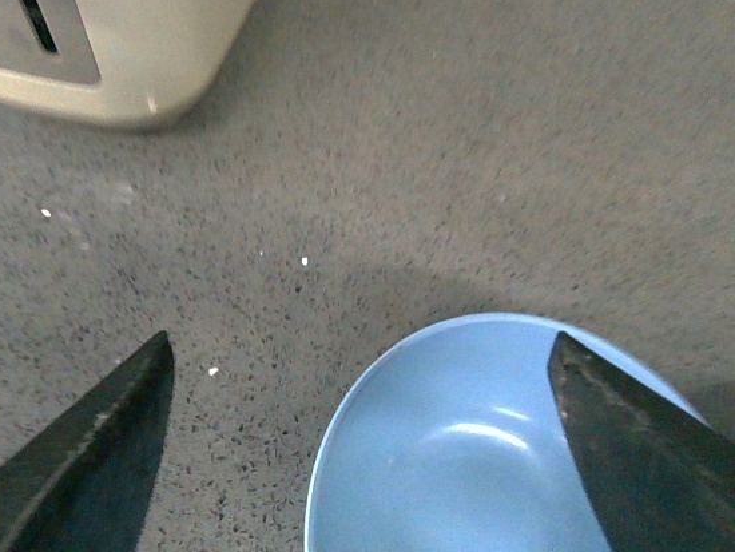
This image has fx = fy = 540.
In the plane perpendicular to the gripper's axis, the tool must move to align with the blue bowl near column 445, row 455 by 1.7 inches right and 4.0 inches down.
Along the gripper's pointing direction, the blue bowl lies ahead of the fingertips by 2.2 inches.
